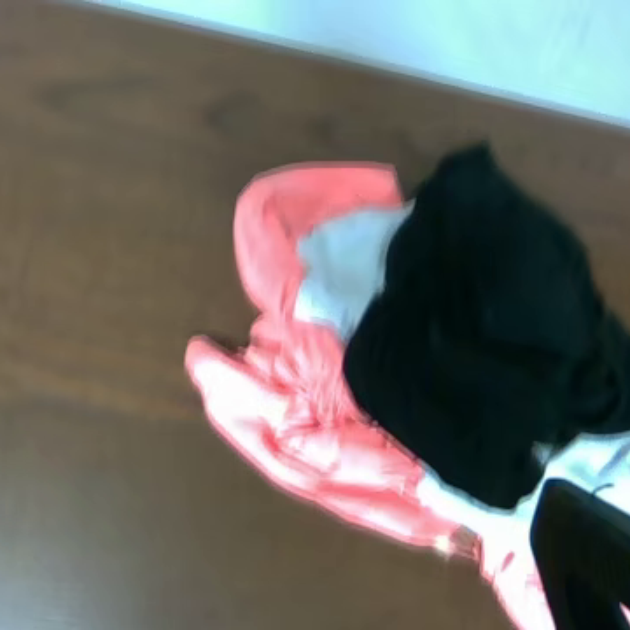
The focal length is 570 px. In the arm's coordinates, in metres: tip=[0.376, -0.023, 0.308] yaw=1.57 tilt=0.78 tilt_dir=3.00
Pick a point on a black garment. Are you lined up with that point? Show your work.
Black garment: at (494, 342)
Going straight down, the gripper lands at: (187, 517)
Gap right in the picture ≈ 0.189 m
Gap up in the picture ≈ 0.108 m
Picture right, in the arm's axes = (cos(yaw), sin(yaw)) = (cos(1.57), sin(1.57)) = (0.001, 1.000)
Picture up, in the arm's axes = (-sin(yaw), cos(yaw)) = (-1.000, 0.001)
Move = gap right × picture right + gap up × picture up = 0.189 × (0.001, 1.000) + 0.108 × (-1.000, 0.001) = (-0.108, 0.189) m
Goal = tip + move = (0.376, -0.023) + (-0.108, 0.189) = (0.268, 0.166) m
Distance to move = √((-0.108)² + 0.189²) = 0.218 m
Lined up (within 0.02 m)? 0.218 ≥ 0.02, so no
